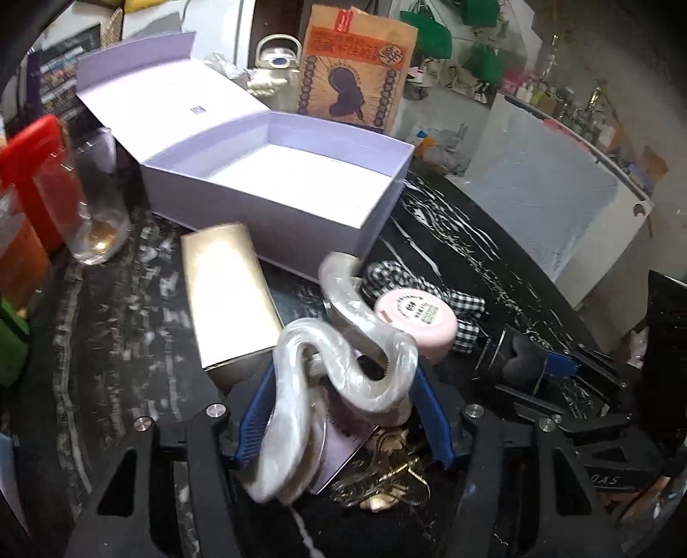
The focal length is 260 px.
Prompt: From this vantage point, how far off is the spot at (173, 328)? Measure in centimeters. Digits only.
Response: 14.9

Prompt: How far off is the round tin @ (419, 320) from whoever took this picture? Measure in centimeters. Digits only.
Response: 13.3

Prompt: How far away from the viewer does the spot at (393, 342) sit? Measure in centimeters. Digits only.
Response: 10.0

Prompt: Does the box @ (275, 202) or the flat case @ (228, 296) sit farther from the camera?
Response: box

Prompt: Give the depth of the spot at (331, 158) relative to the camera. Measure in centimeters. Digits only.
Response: 33.8

